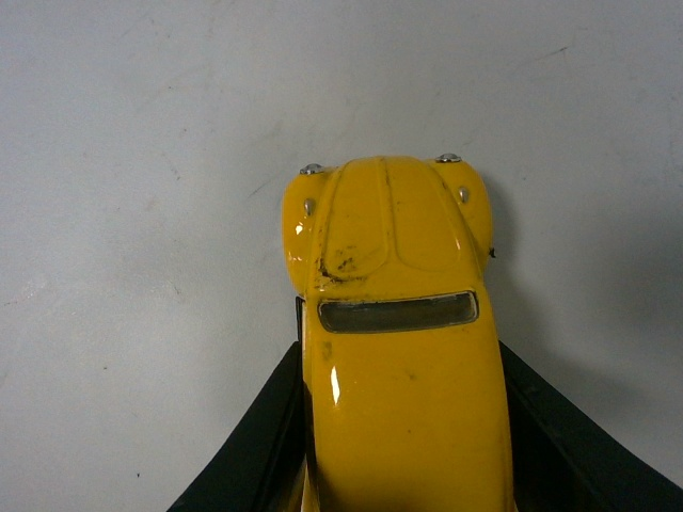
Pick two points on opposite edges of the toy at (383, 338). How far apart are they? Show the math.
True size ≈ 3.6 cm
Edge pixels: (302, 344), (495, 330)
Size in the image = √((495 - 302)² + (344 - 330)²) = 194 px
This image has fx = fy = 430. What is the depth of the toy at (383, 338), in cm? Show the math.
Distance from the camera = focal length · true size / size in the image = 430 · 3.6 / 194 = 8.0 cm
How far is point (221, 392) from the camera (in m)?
0.111
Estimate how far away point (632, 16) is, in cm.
12.5
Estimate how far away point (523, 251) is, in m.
0.115
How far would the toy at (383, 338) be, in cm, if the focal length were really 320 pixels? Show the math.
Distance from the camera = focal length · true size / size in the image = 320 · 3.6 / 194 = 5.9 cm
